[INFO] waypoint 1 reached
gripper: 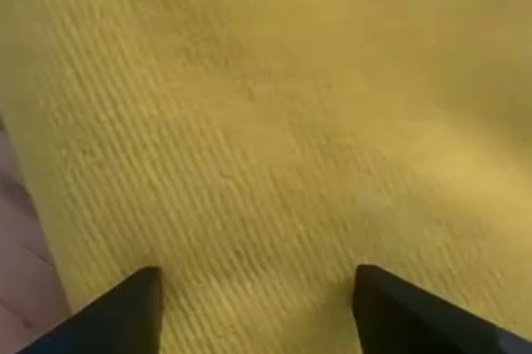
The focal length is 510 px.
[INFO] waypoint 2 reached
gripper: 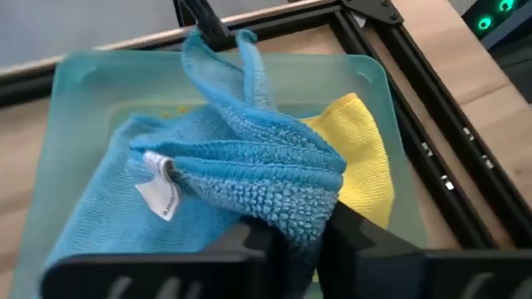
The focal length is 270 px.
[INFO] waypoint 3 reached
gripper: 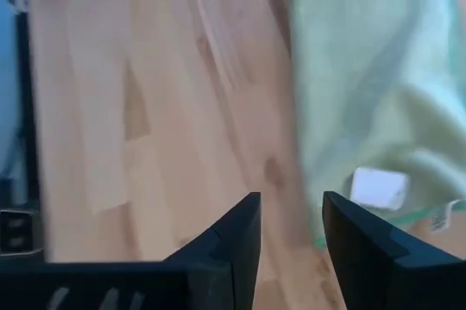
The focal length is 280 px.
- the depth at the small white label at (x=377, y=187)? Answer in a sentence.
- Seen from the camera, the small white label at (x=377, y=187) lies at a depth of 10.4 in.
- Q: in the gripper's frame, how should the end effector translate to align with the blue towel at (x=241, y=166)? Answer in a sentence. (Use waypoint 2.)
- To line the gripper up with the blue towel at (x=241, y=166), it should move 0.8 in to the left and 0.8 in up.
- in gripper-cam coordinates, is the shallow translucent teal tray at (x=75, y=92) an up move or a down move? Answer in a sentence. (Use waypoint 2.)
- As shown by the wrist cam, the gripper reaches the shallow translucent teal tray at (x=75, y=92) in aim by moving up.
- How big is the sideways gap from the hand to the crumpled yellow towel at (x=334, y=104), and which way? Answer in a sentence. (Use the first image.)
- Lining my fingers up with the crumpled yellow towel at (x=334, y=104) takes a sideways move of 0.7 in to the right.
